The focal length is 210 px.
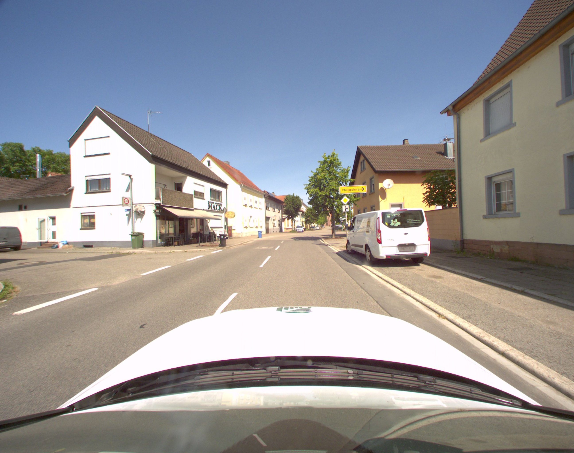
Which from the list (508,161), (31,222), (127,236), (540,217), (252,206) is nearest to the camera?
(540,217)

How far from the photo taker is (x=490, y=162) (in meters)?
8.10

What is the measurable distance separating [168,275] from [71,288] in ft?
7.15

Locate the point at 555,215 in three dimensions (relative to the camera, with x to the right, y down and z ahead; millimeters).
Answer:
(7512, -266, 6109)

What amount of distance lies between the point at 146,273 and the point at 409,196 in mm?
20289

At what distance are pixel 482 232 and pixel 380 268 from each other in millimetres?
5013

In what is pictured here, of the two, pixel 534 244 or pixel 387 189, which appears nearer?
pixel 534 244

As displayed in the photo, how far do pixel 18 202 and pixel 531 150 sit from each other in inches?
1291

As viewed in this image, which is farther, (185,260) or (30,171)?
(30,171)

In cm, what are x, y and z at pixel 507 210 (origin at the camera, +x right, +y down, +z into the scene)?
(787, -54, 782)

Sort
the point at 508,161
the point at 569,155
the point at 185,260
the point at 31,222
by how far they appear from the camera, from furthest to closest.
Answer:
the point at 31,222 → the point at 185,260 → the point at 508,161 → the point at 569,155

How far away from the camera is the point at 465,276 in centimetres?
575

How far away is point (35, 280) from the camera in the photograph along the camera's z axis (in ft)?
21.2

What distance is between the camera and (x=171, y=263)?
9.22m

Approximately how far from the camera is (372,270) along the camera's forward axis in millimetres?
6935

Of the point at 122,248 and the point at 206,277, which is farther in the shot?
the point at 122,248

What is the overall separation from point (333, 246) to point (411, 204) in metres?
9.76

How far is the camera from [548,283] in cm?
474

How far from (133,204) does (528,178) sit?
20.7 metres

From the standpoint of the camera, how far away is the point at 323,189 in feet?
69.6

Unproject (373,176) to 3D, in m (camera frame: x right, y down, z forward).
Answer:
(8.01, -4.62, 20.81)

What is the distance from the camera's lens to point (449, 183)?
10.7 m

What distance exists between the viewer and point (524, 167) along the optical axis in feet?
22.6
